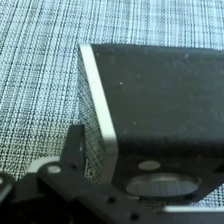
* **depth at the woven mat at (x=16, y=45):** 274 mm
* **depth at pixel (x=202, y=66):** 160 mm
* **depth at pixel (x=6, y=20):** 286 mm
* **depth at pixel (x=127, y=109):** 145 mm
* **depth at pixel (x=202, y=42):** 291 mm
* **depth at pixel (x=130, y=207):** 90 mm
